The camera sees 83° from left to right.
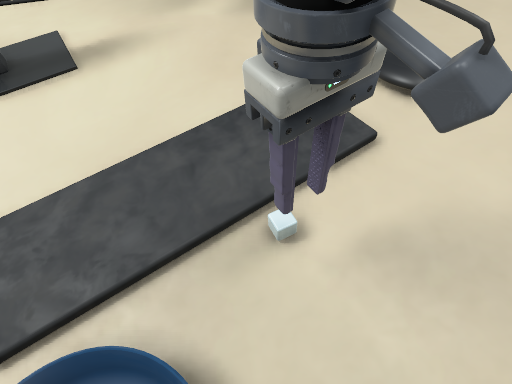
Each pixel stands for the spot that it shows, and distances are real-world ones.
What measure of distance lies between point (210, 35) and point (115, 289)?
0.61 m

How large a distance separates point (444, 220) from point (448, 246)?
36mm

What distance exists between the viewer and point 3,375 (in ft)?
0.96

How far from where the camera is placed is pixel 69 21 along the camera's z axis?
79.6 centimetres

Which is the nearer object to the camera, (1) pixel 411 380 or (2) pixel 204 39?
(1) pixel 411 380

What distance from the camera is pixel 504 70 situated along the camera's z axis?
109 mm

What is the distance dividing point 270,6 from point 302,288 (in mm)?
278

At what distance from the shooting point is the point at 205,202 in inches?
15.05

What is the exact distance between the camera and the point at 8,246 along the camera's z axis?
0.36m

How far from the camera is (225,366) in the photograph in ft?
0.94

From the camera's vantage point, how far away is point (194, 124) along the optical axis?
1.656ft

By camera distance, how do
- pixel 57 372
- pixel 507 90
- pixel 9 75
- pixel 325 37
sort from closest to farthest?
1. pixel 507 90
2. pixel 325 37
3. pixel 57 372
4. pixel 9 75

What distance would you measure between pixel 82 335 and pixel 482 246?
463 mm

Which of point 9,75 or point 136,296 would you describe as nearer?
point 136,296

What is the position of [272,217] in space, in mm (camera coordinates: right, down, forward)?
(20, 31, 350)

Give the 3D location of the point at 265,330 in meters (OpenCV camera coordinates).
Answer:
(0.010, 0.145, 0.302)

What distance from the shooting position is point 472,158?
420 mm

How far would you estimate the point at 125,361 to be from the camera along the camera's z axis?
0.26 metres

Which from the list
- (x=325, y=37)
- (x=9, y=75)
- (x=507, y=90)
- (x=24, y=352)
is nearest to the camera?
(x=507, y=90)

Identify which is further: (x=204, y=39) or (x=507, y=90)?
(x=204, y=39)

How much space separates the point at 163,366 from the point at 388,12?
0.29m

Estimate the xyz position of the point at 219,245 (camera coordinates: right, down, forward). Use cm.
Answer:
(-4.6, 6.7, 36.4)

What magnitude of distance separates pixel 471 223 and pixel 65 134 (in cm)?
63.9
